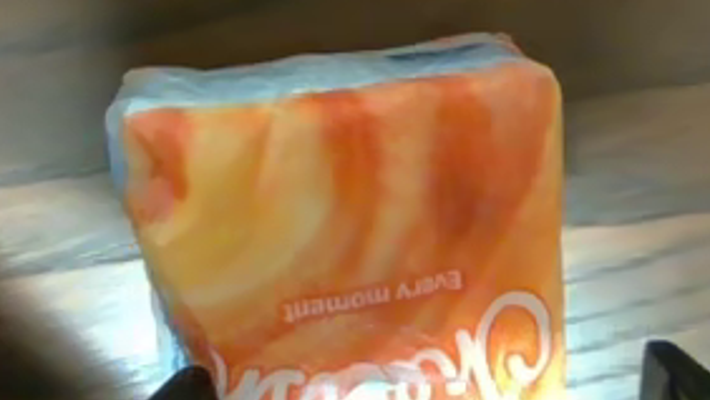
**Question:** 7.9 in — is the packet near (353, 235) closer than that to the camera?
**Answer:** Yes.

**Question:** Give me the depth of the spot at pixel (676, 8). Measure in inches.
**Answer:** 4.4

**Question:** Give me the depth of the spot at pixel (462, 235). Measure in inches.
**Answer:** 3.6

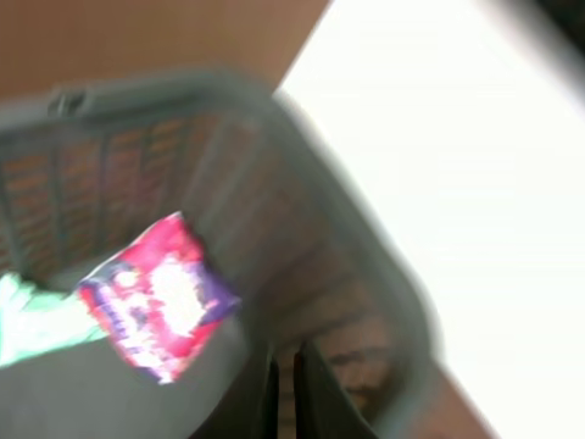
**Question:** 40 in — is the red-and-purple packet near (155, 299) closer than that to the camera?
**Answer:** Yes.

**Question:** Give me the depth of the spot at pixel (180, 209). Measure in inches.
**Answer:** 17.9

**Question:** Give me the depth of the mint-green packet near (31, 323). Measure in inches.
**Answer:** 14.3

